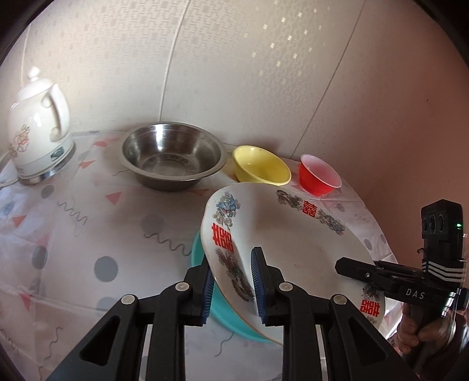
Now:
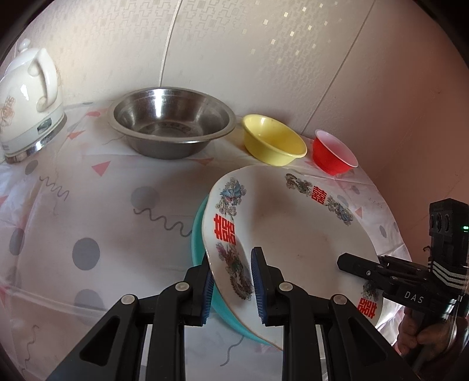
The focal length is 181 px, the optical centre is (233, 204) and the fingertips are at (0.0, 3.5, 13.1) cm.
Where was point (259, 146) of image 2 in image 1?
[248, 177]
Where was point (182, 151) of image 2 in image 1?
[182, 186]
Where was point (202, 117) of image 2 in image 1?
[199, 150]
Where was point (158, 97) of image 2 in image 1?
[159, 132]
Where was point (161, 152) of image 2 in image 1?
[164, 185]
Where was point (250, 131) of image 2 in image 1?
[239, 164]
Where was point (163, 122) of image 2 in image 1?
[164, 154]
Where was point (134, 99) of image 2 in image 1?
[138, 134]
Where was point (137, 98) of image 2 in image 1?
[140, 133]
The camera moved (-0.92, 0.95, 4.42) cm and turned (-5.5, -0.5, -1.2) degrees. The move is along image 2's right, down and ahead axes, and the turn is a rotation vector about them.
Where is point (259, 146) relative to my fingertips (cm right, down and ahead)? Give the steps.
Same point in image 1: (248, 177)
Lens distortion: too large to triangulate
Estimated depth ~ 24.5 cm
Right of the camera ~ 3.8 cm
Down from the camera ~ -8.3 cm
Offset = (right, down, depth) - fingertips = (3.8, -8.3, 24.5) - (0.0, 3.5, 13.1) = (3.8, -11.8, 11.4) cm
Between the fingers? no
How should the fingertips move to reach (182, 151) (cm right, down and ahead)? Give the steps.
Same point in image 1: (182, 186)
Lens distortion: too large to triangulate
Estimated depth ~ 20.0 cm
Right of the camera ~ -6.0 cm
Down from the camera ~ -6.2 cm
Offset = (right, down, depth) - fingertips = (-6.0, -6.2, 20.0) - (0.0, 3.5, 13.1) = (-6.0, -9.7, 6.9) cm
Between the fingers? no
